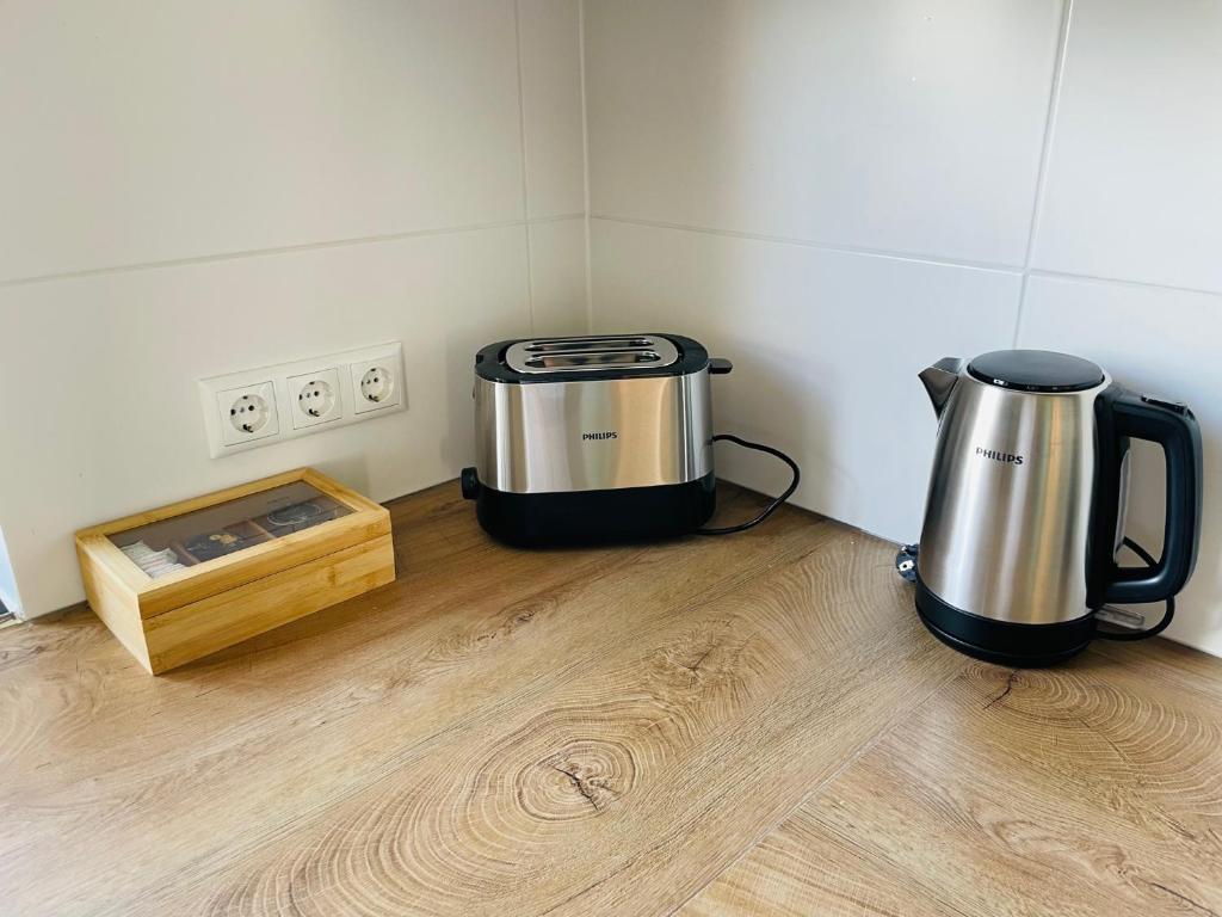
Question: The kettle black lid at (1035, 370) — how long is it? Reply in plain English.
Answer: Measured end to end, the kettle black lid at (1035, 370) is approximately 96 millimetres.

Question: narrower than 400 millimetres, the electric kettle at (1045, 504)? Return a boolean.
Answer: True

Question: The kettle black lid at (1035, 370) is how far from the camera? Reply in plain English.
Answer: The depth of the kettle black lid at (1035, 370) is 1004 millimetres.

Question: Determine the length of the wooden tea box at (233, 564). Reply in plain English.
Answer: A ruler laid along the wooden tea box at (233, 564) would read about 241 millimetres.

